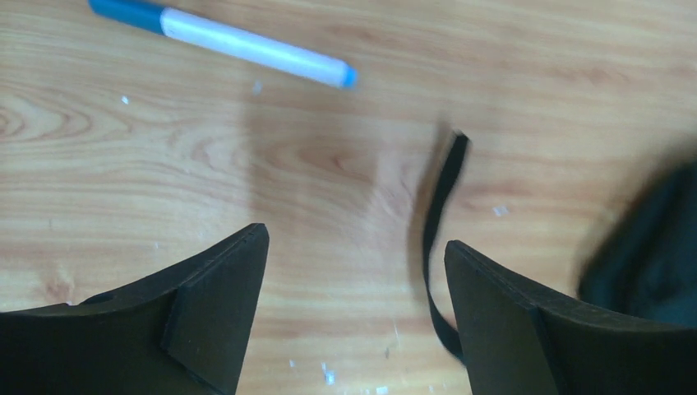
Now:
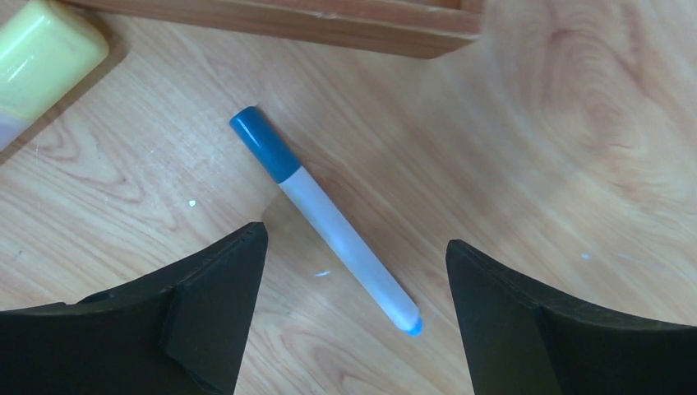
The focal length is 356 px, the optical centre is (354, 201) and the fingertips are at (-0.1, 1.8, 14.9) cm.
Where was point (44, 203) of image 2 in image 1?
[33, 174]
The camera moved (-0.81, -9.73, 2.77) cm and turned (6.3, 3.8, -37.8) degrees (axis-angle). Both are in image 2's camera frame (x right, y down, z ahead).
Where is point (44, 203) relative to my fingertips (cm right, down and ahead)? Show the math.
Same point in image 1: (33, 174)
Lens distortion: small
Without the rotation = (33, 174) rotated by (-6.3, -3.8, 37.8) degrees = (77, 7)
Disparity in y = 7 - 203 = -196 px
Pixels from centre = 7 - 201 = -194 px
Depth = (focal length × move down - pixels from centre × move ahead) / disparity = (356 × (-9.73) - (-194) × 2.77) / (-196) = (-3463.88 - (-537.38)) / (-196) = -2926.5 / (-196) = 14.9 cm
Right of the camera ≈ -13.2 cm
Down from the camera ≈ 0.1 cm
Offset = (right, down, depth) - fingertips = (-13.2, 0.1, 14.9) - (-0.1, 1.8, 14.9) = (-13.1, -1.7, 0.0) cm
If I closed now, would that point be between the fingertips? no
